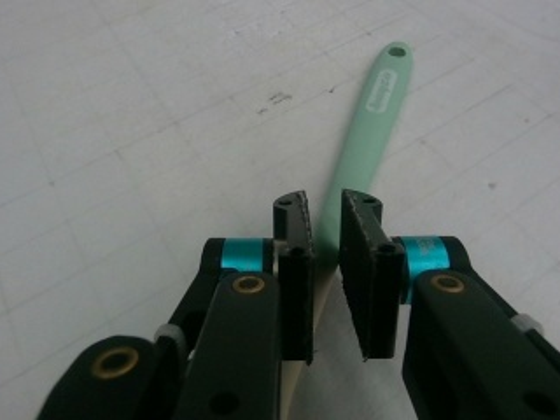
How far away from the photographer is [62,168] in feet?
0.449

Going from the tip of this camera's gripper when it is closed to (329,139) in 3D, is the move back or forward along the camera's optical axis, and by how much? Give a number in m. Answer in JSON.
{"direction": "forward", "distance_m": 0.027}

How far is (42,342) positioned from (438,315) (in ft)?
0.342

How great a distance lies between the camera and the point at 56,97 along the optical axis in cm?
15.6

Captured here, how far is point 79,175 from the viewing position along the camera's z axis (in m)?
0.135

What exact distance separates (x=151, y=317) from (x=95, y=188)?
0.053m

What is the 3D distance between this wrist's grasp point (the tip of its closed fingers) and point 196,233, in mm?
38

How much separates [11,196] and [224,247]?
0.309 ft

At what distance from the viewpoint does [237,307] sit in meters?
0.062

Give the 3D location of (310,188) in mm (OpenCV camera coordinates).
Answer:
(10, -7, 129)

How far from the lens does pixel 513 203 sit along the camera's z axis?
123 mm

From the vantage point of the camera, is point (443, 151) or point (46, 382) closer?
point (46, 382)

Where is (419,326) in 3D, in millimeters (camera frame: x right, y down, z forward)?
(24, 20, 66)

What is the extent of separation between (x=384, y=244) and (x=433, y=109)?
9.1 centimetres

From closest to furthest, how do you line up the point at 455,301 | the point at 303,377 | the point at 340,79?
the point at 455,301, the point at 303,377, the point at 340,79

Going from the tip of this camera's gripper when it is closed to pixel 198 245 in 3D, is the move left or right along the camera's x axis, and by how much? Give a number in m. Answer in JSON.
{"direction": "left", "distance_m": 0.036}

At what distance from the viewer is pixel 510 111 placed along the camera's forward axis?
5.60 inches

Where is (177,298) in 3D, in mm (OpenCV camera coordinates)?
(-30, 26, 111)

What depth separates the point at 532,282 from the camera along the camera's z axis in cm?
10.9

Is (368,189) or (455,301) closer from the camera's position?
(455,301)

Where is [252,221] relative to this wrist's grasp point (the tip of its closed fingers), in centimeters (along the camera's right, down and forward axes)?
(-1.9, -0.3, 1.1)

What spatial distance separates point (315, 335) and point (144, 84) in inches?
4.77

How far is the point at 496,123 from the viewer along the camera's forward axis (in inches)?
5.50

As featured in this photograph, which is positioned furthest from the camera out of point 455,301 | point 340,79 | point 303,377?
point 340,79

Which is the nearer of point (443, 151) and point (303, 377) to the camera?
point (303, 377)

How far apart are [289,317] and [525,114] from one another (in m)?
0.126

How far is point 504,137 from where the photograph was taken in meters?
0.136
